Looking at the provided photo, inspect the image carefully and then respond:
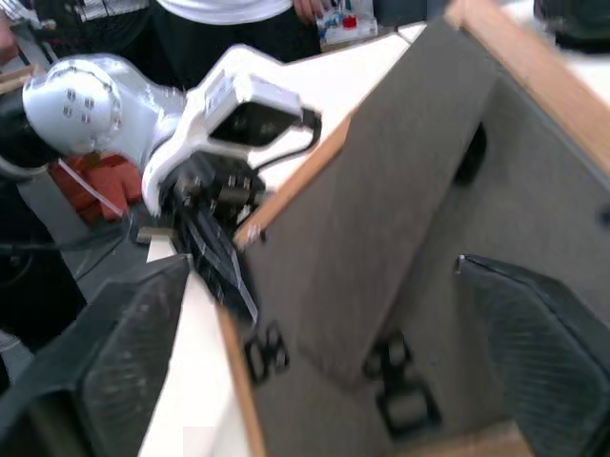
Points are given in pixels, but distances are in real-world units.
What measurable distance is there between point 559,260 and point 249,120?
0.16 metres

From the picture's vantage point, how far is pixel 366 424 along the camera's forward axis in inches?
4.89

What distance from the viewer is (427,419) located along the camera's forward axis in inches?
4.35

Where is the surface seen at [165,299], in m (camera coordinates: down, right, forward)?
(0.016, -0.030, 0.084)

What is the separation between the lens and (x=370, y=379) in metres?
0.12

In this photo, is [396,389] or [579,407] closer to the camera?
[579,407]

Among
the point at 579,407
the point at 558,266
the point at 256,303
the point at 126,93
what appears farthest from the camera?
the point at 126,93

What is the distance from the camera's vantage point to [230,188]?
0.726ft

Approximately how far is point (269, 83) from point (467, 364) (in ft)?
0.53

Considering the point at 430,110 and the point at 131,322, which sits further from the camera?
the point at 430,110

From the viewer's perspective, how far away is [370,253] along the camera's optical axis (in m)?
0.12

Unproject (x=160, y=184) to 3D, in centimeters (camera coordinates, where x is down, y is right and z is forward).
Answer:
(-2.8, -8.8, 23.6)

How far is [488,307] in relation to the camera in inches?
3.37

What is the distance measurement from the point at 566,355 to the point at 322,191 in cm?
11.3

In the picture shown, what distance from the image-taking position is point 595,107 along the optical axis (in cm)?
9.4

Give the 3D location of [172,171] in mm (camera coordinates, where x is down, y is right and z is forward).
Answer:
(-34, -78, 229)

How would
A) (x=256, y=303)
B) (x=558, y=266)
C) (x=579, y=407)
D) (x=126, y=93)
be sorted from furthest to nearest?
(x=126, y=93), (x=256, y=303), (x=558, y=266), (x=579, y=407)

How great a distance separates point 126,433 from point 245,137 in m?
0.17

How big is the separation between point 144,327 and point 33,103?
0.885 feet

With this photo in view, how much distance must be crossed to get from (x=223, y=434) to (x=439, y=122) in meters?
0.20

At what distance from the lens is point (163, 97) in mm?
274

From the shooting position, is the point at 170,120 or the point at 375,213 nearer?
the point at 375,213

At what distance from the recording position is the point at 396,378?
0.385ft
